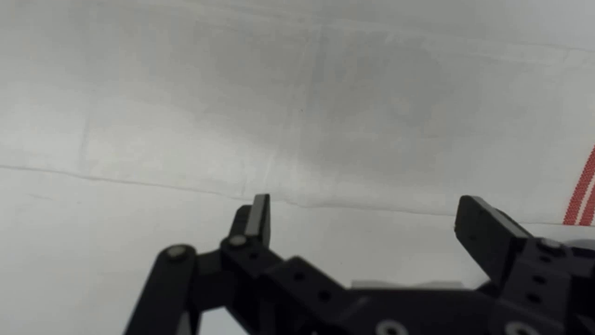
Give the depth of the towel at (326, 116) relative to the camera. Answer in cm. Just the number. 26.7
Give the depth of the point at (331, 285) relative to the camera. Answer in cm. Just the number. 8.8
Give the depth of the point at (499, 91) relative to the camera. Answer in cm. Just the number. 26.4
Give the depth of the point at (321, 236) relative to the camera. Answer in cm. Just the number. 31.5
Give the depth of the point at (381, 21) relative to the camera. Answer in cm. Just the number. 24.1
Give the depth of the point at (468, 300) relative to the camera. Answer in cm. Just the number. 9.3
